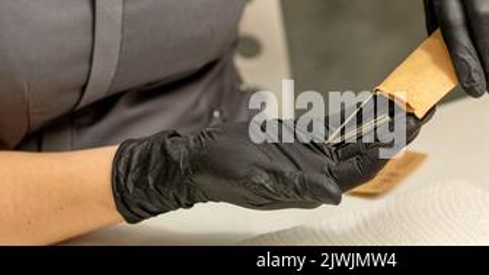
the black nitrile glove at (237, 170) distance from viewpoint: 71.6 cm
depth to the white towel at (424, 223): 78.2 cm
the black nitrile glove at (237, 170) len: 20.8 cm
